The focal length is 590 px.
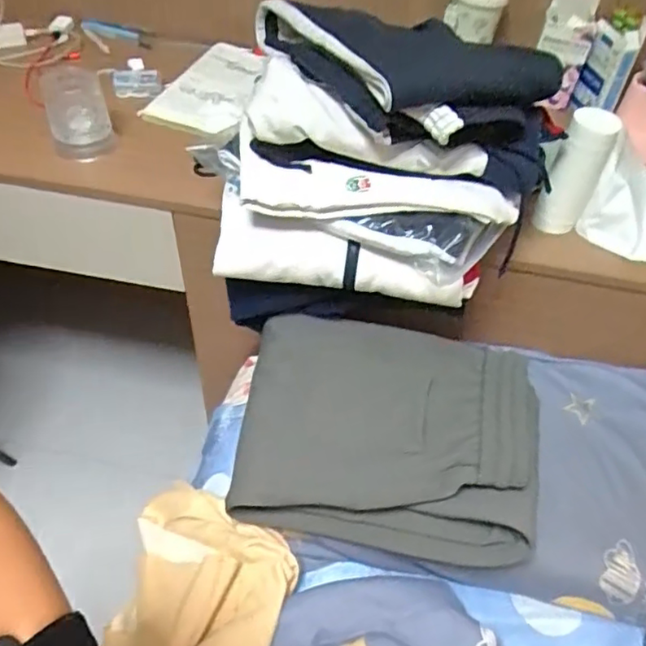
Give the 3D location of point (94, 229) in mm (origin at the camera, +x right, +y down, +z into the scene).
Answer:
(-343, -141, 884)

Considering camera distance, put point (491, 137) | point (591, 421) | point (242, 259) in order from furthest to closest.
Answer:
point (591, 421), point (242, 259), point (491, 137)

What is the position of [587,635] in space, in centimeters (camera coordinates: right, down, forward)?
(32.0, 37.9, 71.3)

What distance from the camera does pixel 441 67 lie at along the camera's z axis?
0.686 m

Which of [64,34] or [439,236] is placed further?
[64,34]

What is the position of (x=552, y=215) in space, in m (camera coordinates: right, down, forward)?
(0.313, -0.147, 0.803)

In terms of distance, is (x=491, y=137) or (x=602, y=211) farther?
(x=602, y=211)

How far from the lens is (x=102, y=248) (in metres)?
0.917

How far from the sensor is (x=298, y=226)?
719 millimetres

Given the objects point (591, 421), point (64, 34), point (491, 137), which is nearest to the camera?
point (491, 137)

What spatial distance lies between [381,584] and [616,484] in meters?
0.334

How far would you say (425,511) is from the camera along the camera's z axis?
2.239 ft

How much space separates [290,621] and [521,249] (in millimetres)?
534

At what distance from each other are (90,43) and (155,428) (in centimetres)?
90.6

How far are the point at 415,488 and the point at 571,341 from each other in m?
0.368

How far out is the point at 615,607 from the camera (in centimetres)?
69.7

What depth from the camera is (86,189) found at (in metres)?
0.827

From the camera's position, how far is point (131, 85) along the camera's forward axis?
38.43 inches

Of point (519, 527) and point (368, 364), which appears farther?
point (368, 364)

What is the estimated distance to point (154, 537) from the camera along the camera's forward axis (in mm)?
771

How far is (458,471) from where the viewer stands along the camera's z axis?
2.238 feet

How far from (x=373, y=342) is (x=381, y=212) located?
0.185 metres

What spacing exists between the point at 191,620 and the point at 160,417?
37.25 inches
